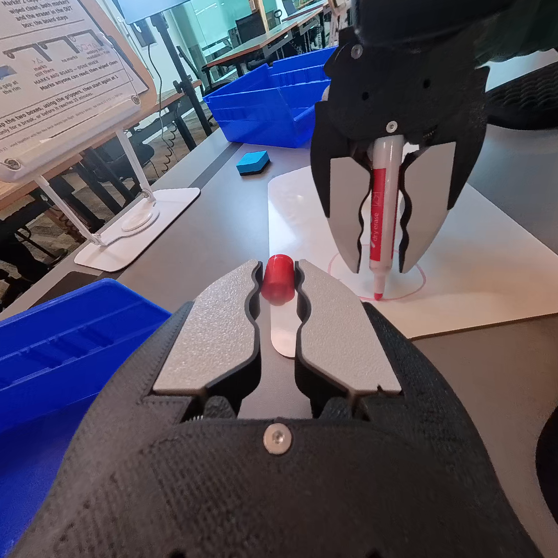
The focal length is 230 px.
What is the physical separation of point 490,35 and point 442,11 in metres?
0.192

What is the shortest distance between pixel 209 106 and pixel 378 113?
572 mm

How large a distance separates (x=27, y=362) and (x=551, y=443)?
33.6 cm

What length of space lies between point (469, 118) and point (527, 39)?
14.8 cm

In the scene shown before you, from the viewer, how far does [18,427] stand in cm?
22.5

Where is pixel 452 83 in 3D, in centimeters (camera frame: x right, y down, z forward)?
(9.0, -10.2, 12.1)

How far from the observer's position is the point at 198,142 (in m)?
3.529

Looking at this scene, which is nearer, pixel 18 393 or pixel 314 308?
pixel 314 308

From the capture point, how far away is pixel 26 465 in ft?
0.644

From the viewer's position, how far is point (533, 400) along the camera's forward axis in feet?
0.436

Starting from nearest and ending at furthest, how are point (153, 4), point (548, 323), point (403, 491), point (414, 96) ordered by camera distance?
point (403, 491) → point (414, 96) → point (548, 323) → point (153, 4)

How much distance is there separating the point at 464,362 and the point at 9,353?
32.1cm

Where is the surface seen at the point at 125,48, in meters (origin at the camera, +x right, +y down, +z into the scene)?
(-0.238, -0.356, 0.362)

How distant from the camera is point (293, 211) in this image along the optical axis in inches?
12.69

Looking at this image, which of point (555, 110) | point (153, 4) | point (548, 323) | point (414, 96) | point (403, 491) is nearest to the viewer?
point (403, 491)

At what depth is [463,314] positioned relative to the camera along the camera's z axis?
0.563 feet

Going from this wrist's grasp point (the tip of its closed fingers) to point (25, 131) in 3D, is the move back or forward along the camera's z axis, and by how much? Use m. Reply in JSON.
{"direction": "forward", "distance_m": 0.129}

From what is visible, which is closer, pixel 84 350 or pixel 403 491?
pixel 403 491

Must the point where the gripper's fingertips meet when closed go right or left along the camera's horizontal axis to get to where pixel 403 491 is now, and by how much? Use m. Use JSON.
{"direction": "right", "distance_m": 0.023}

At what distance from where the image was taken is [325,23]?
408.0 cm

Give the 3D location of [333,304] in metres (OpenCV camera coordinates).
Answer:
(0.022, 0.010, 0.094)

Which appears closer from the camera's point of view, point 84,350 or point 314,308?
point 314,308

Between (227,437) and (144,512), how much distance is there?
17mm

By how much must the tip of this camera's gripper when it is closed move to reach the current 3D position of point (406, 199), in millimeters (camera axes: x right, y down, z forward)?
(89, -46, 19)

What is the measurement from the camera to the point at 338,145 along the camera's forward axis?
0.497 ft

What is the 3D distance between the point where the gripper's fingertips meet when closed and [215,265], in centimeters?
17.4

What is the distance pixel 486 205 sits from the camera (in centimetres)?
23.1
